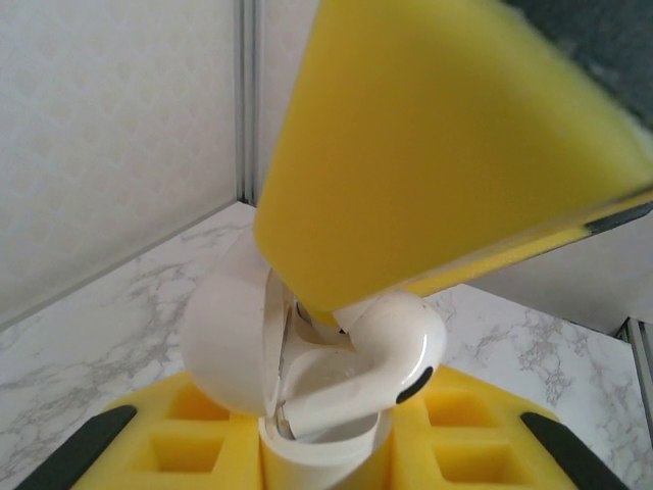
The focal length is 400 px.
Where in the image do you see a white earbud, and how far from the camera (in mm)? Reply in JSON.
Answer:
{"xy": [383, 352], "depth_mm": 62}

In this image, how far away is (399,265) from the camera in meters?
0.041

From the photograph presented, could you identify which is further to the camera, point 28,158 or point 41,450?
point 28,158

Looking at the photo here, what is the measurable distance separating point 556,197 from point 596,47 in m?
0.012

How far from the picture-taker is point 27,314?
0.496m

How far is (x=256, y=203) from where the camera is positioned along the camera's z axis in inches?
34.30

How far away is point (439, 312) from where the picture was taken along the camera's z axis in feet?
1.906

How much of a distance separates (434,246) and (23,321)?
0.594 metres

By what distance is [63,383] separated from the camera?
418mm

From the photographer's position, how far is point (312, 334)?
0.243 feet

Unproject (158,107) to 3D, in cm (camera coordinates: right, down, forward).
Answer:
(-25.1, -20.6, 59.8)

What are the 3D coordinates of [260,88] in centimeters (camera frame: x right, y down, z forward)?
(-12.1, -29.4, 74.8)

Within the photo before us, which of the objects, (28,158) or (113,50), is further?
(113,50)

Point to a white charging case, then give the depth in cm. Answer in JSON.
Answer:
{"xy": [230, 342], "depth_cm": 5.4}

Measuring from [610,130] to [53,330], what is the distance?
58.0 cm

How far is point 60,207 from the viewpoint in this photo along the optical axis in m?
0.514

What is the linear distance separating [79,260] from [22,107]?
220 millimetres

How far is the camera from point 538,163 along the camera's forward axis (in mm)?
31

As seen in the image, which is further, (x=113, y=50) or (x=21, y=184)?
(x=113, y=50)
